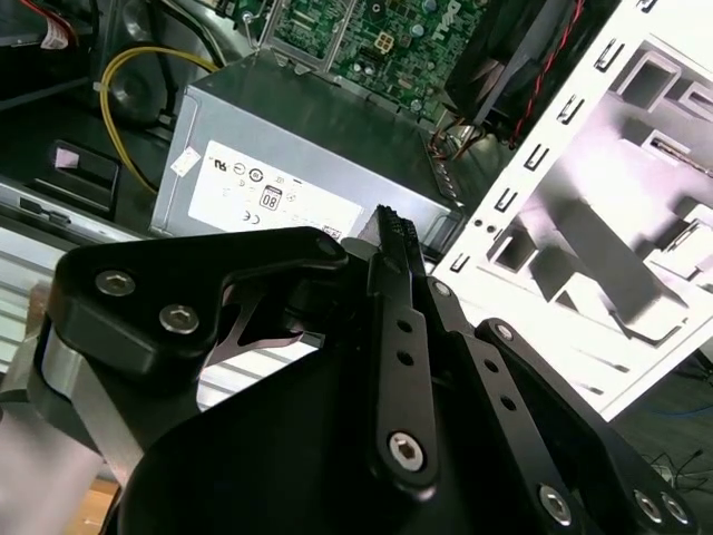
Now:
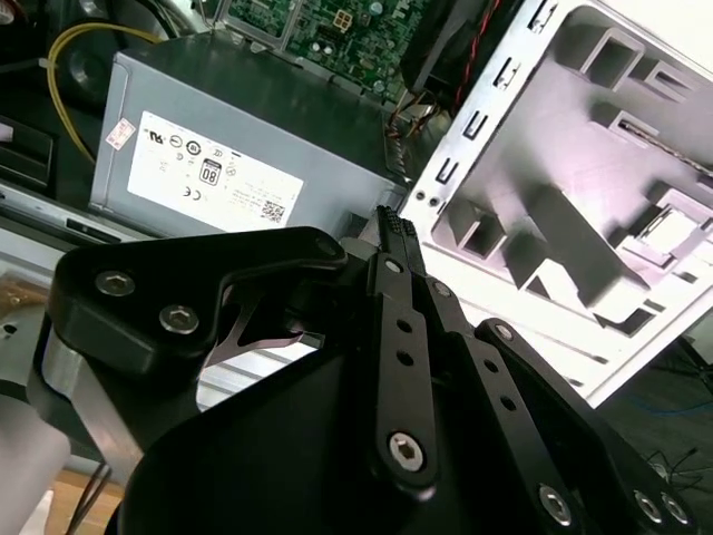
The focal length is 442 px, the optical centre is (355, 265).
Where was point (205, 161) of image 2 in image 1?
[266, 187]
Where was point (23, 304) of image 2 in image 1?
hidden
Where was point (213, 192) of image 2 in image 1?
[272, 216]
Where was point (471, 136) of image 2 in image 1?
[532, 167]
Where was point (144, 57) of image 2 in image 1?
[211, 88]
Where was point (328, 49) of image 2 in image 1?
[368, 70]
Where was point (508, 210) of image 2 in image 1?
[537, 223]
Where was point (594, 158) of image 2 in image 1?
[623, 174]
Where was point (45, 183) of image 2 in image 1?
[108, 208]
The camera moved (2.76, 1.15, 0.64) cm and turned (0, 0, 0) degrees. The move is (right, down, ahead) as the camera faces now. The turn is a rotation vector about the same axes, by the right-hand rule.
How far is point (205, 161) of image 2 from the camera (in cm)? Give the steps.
Match in image 1: (266, 187)
Lens distortion: small
Without the rotation = (266, 187) rotated by (0, 0, 0) degrees = (266, 187)
Parallax in x = 266 - 205 = 61 px
Pixels from centre = 266 - 355 = -89 px
Depth = (focal length × move right - pixels from centre × move ahead) / parallax = (442 × 2.76 - (-89) × 0.64) / 61 = (1219.92 - (-56.96)) / 61 = 1276.88 / 61 = 20.9 cm
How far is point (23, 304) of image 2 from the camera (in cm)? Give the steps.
Match in image 1: hidden, so can't triangulate
Depth ≈ 45.9 cm
